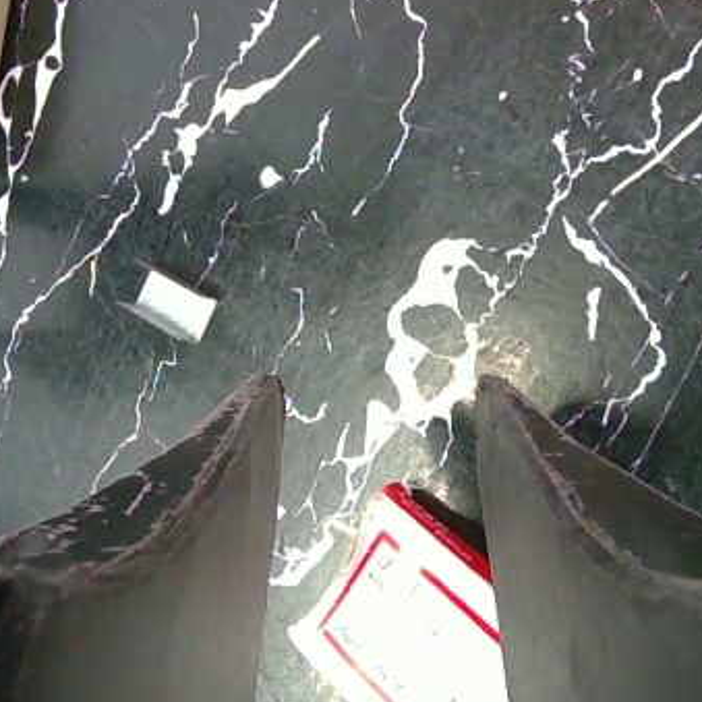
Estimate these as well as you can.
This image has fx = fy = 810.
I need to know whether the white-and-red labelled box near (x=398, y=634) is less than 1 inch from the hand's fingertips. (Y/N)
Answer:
N
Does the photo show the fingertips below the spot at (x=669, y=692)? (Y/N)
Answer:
N
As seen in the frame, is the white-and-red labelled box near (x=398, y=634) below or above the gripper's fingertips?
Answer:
below
